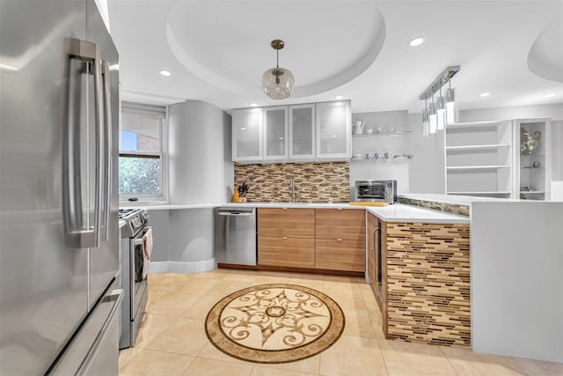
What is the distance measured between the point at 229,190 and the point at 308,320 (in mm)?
2442

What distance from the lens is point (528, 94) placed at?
3330 mm

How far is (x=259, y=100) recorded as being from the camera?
131 inches

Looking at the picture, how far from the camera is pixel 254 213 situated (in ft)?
10.8

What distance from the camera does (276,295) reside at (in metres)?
2.53

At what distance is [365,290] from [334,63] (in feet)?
8.35

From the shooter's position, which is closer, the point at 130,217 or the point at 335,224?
the point at 130,217

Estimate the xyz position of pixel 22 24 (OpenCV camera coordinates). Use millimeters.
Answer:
(-500, -316, 460)

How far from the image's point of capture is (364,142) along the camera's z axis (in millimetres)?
3818

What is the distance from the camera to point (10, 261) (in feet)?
1.42

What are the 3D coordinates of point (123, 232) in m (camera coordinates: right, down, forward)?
(-1.12, 0.32, 1.69)

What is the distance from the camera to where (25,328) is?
462 mm

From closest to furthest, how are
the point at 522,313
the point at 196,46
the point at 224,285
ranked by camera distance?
the point at 522,313 < the point at 196,46 < the point at 224,285

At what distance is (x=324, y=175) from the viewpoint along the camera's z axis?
3820 millimetres

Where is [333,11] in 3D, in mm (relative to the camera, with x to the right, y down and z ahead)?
(405, -1362, 1846)

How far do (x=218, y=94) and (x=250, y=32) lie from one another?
1.19m

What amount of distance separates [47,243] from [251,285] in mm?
2484

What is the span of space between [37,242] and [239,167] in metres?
3.59

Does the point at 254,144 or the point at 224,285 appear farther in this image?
the point at 254,144

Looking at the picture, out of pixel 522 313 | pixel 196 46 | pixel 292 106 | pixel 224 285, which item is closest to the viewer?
pixel 522 313

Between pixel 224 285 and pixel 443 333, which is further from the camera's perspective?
pixel 224 285

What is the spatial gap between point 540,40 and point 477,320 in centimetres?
289

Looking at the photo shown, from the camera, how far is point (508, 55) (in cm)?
226
